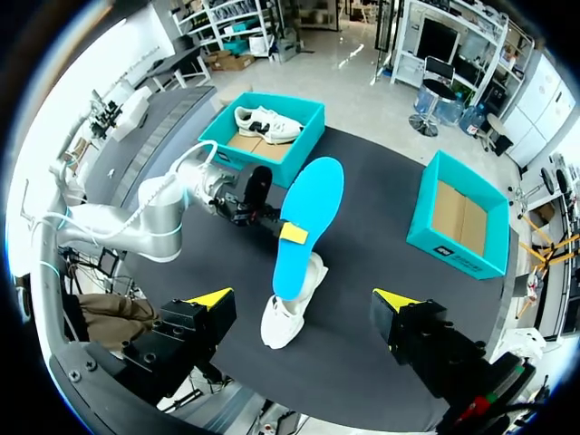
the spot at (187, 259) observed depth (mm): 577
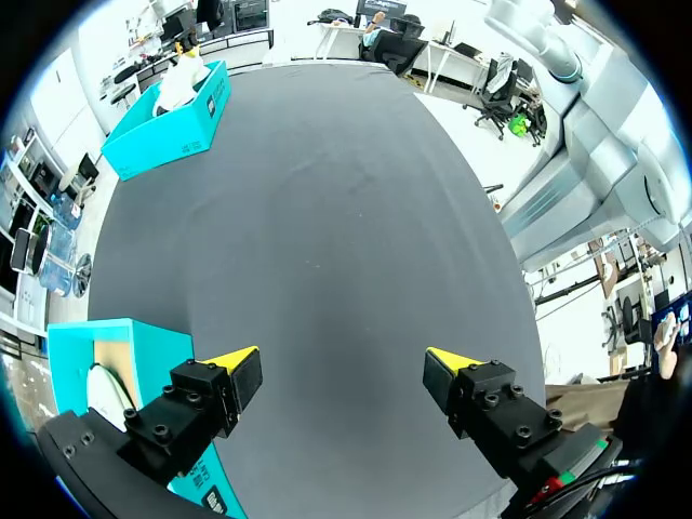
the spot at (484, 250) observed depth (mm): 409
